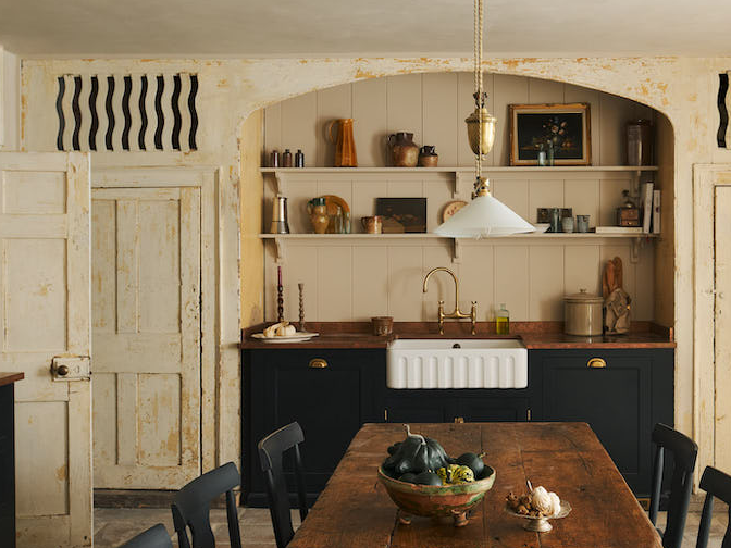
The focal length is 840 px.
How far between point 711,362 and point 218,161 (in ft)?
11.1

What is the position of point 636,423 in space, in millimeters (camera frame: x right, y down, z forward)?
(1704, 941, 5119)

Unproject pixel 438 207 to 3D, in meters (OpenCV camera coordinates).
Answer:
(0.52, -0.47, 5.85)

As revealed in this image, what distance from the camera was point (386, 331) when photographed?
572cm

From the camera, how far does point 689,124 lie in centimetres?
514

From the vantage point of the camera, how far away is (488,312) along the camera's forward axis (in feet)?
19.2

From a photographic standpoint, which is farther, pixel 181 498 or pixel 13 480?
pixel 13 480

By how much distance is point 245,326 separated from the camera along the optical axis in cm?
559

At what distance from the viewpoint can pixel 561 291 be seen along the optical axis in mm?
5815

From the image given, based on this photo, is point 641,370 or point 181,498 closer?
point 181,498

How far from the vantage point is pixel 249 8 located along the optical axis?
4405 millimetres

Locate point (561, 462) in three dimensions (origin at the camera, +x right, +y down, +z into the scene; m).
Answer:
(0.71, 0.69, 2.99)

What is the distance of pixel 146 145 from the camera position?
5.56 m

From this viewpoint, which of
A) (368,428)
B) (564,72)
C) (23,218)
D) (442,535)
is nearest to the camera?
(442,535)

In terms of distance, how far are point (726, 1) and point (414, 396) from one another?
2.85 m

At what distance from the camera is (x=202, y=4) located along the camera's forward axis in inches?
172

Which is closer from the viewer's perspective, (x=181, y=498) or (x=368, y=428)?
(x=181, y=498)

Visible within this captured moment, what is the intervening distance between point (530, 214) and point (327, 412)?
6.40ft

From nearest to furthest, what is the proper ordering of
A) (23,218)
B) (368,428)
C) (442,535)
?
(442,535), (368,428), (23,218)

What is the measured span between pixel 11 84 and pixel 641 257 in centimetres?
426

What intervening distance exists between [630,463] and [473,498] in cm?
319

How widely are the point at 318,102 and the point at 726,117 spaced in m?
2.76

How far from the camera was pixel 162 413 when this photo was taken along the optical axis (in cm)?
551
